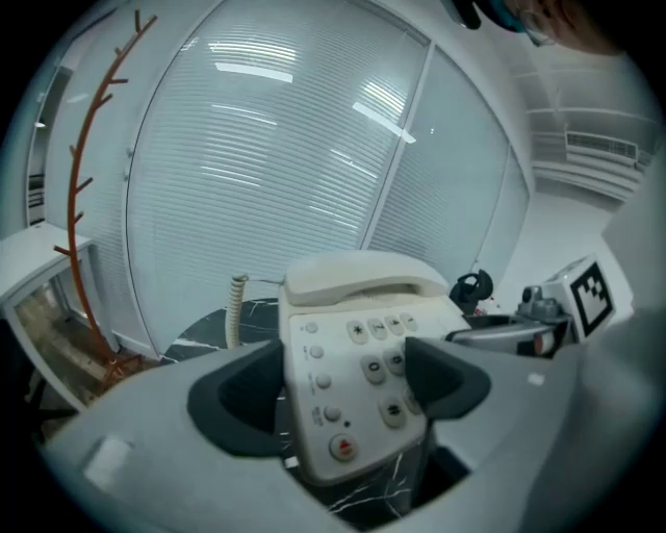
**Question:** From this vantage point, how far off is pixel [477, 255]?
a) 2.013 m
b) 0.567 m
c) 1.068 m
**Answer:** c

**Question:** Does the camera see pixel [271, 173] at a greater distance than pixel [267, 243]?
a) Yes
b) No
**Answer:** b

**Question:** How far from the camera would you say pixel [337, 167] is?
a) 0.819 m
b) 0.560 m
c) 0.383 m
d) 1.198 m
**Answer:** b

